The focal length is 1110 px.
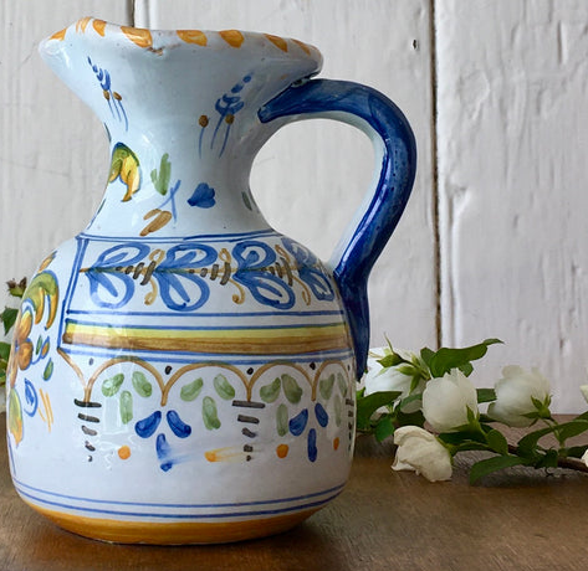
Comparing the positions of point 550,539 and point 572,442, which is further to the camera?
point 572,442

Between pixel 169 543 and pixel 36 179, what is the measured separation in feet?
1.26

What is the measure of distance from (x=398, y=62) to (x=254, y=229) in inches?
13.7

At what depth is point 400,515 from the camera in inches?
21.1

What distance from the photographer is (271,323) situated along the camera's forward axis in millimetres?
462

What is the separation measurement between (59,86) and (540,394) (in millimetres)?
394

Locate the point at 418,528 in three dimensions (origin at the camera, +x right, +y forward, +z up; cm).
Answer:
(6, 51, -11)

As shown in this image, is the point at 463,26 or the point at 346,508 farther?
the point at 463,26

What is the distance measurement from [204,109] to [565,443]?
34 cm

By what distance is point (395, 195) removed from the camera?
0.53m

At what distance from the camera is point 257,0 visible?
790 mm

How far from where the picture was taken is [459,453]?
26.0 inches

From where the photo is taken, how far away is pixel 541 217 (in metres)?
0.82

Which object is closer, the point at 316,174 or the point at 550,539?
the point at 550,539

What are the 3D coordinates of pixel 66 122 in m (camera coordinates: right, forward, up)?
(-0.16, 0.78, 0.12)

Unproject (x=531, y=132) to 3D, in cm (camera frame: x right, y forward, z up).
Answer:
(17, 82, 11)

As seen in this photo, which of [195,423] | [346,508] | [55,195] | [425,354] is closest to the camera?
[195,423]

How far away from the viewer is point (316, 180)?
0.81 metres

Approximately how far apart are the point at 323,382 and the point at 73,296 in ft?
0.37

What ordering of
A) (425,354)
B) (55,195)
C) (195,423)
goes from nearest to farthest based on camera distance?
(195,423) → (425,354) → (55,195)

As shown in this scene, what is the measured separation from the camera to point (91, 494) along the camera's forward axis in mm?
456

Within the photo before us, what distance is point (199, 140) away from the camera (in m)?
0.49

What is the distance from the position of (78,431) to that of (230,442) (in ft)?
0.20
